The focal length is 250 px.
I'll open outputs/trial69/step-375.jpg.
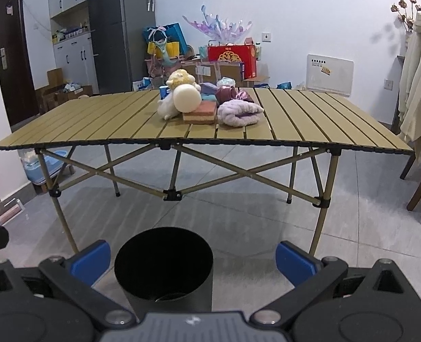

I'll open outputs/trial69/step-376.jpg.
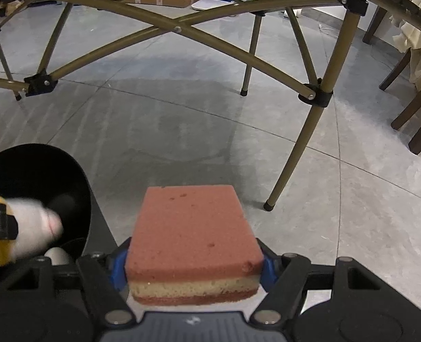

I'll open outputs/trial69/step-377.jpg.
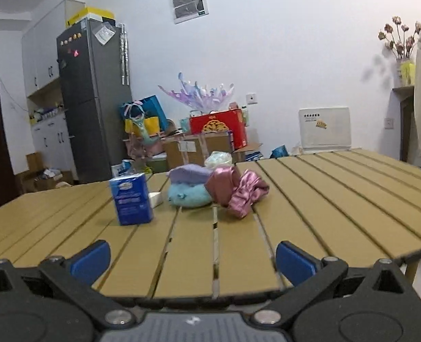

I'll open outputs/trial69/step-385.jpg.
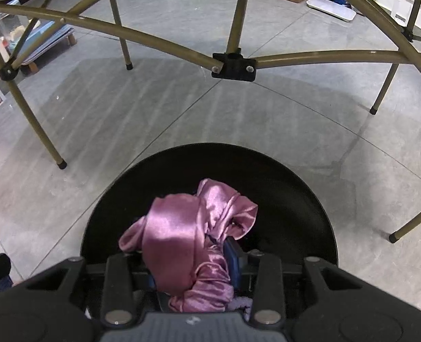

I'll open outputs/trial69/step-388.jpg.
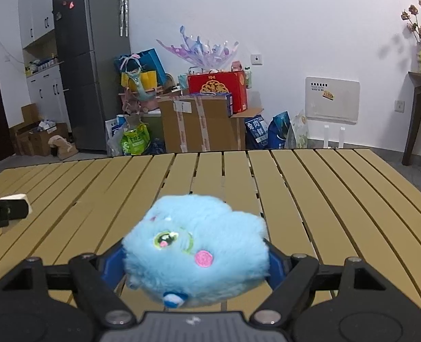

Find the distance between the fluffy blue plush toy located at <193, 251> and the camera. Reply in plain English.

Depth: 11.1 centimetres.

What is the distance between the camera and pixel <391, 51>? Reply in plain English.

About 140.7 centimetres from the camera.

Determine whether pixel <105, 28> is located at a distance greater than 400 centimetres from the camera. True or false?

false

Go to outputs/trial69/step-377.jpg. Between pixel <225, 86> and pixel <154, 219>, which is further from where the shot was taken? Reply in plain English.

The more distant is pixel <225, 86>.

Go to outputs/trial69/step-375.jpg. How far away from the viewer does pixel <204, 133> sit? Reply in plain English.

Roughly 53.0 centimetres.

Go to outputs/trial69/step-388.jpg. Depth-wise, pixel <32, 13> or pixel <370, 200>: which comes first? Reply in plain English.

Looks like pixel <370, 200>.

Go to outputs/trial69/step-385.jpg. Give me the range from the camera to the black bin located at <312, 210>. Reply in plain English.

Close to 22.1 centimetres.

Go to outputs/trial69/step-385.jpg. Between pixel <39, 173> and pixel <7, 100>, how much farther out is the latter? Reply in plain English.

My estimate is 20.5 centimetres.

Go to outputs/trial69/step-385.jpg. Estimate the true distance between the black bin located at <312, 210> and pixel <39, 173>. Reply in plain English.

About 65.3 centimetres apart.

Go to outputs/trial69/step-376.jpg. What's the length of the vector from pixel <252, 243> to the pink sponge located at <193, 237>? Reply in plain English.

3.0 centimetres

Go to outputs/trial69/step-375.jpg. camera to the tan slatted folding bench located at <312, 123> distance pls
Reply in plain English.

Approximately 58.7 centimetres.

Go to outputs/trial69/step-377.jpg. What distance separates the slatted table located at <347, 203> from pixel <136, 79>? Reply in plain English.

My estimate is 260.9 centimetres.

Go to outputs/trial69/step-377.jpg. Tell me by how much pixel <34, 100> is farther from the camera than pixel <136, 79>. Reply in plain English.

Estimated 51.9 centimetres.

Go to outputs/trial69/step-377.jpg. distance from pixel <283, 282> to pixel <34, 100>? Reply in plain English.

That's roughly 409.5 centimetres.

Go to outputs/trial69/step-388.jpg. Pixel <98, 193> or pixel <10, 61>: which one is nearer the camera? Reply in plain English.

Pixel <98, 193> is the nearer one.

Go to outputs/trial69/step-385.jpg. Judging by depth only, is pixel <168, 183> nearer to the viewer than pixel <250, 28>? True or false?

true

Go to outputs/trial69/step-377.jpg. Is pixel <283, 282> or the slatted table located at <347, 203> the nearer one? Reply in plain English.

I'd say pixel <283, 282>.

